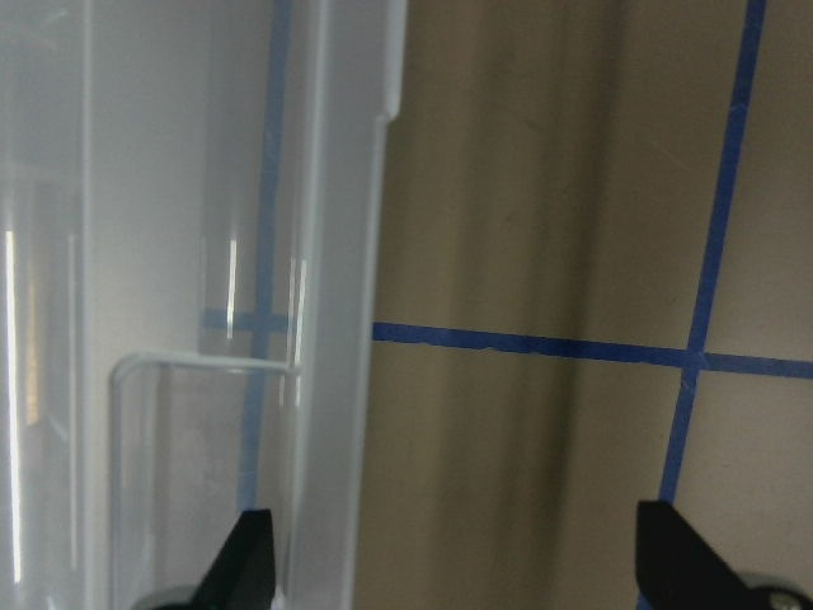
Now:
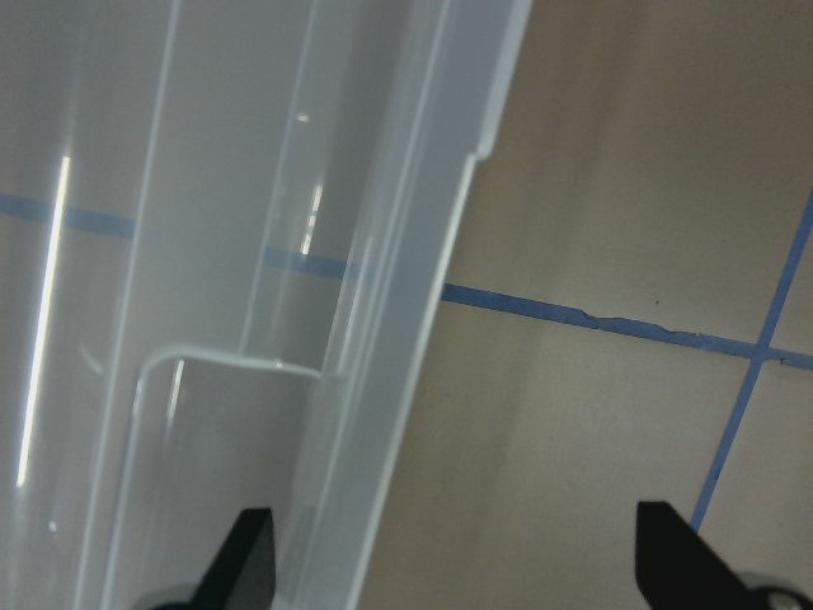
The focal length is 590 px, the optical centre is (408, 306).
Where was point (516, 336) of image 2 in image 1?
[795, 400]
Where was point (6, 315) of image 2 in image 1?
[330, 423]
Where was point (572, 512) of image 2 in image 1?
out of view
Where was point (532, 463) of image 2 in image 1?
out of view
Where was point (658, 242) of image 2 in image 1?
out of view
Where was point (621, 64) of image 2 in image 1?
out of view
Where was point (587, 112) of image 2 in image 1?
out of view
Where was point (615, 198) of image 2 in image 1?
out of view
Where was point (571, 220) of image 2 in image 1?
out of view
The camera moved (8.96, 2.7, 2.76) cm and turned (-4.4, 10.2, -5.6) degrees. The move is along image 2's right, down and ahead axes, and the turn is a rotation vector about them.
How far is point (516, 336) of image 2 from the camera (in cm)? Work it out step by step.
Match in image 1: (795, 400)
Lens distortion: small
With the camera's turn undone = (795, 400) rotated by (4.4, -10.2, 5.6) degrees = (649, 376)
Parallax in x = 649 - 516 = 133 px
Pixels from centre = 649 - 408 = 241 px
Depth = (focal length × move right - pixels from centre × move ahead) / parallax = (590 × 8.96 - 241 × 2.76) / 133 = (5286.4 - 665.16) / 133 = 4621.24 / 133 = 34.7 cm
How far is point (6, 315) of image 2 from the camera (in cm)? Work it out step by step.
Match in image 1: (330, 423)
Lens distortion: small
With the camera's turn undone = (330, 423) rotated by (4.4, -10.2, 5.6) degrees = (212, 367)
Parallax in x = 212 - 6 = 206 px
Pixels from centre = 212 - 408 = -196 px
Depth = (focal length × move right - pixels from centre × move ahead) / parallax = (590 × 8.96 - (-196) × 2.76) / 206 = (5286.4 - (-540.96)) / 206 = 5827.36 / 206 = 28.3 cm
